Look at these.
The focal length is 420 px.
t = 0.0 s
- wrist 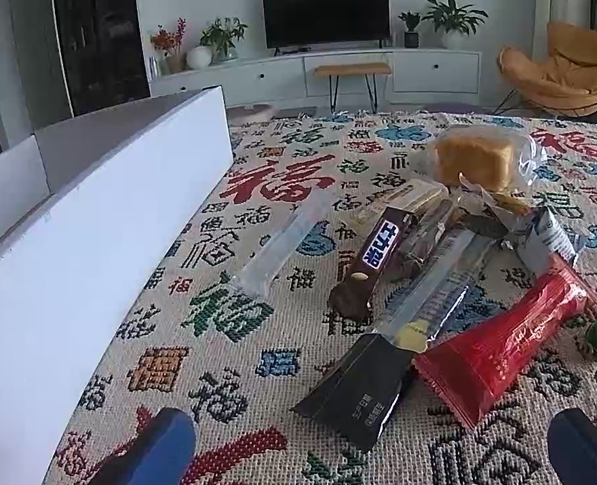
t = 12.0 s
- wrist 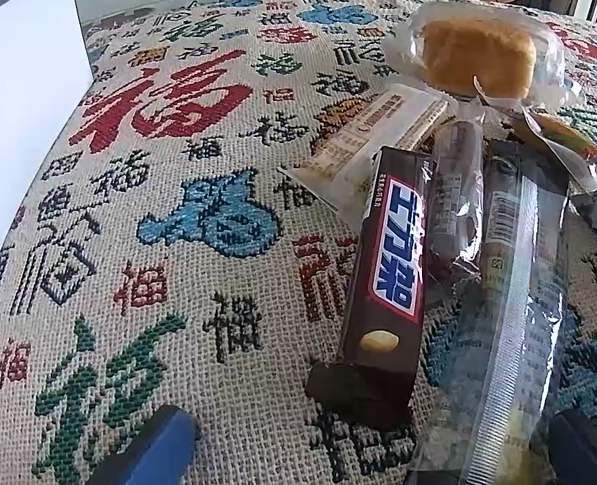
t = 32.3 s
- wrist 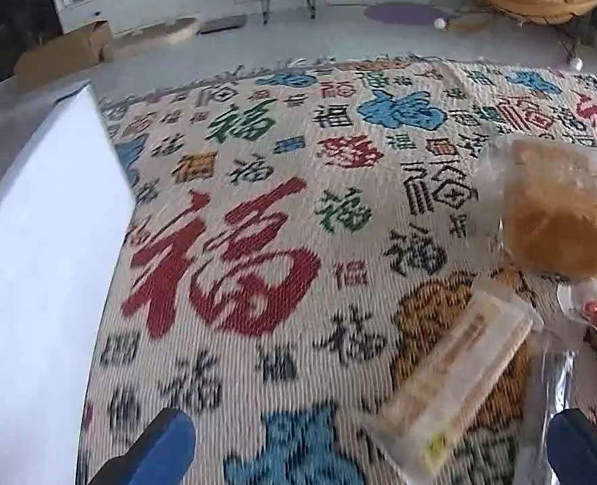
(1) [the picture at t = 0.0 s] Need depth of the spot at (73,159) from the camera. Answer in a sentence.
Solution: Its depth is about 20.2 inches.
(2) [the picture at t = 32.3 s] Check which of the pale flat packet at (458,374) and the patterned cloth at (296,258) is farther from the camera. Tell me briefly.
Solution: The patterned cloth, by depth.
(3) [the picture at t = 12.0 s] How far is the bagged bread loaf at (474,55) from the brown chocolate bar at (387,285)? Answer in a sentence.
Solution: That's roughly 6.8 inches.
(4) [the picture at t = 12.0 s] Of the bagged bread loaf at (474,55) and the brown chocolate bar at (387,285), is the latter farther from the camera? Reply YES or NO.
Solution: NO.
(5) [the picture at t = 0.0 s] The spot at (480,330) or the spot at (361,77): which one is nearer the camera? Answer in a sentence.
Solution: It looks like the spot at (480,330) is nearer.
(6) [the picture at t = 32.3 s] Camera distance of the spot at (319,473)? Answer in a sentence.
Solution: I'd estimate 6.1 inches.
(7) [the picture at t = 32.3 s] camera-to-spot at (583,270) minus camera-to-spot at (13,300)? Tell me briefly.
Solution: 1.6 inches more distance.
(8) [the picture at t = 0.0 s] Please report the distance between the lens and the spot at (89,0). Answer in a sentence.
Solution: The camera is 102.2 inches from the spot at (89,0).
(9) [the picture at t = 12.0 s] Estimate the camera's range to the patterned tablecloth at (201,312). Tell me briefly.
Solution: About 5.4 inches from the camera.
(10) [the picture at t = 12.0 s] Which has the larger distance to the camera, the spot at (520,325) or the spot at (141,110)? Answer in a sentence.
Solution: The spot at (141,110), it's more distant.
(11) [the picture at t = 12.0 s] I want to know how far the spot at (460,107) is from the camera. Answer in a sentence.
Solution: That's 7.6 inches.
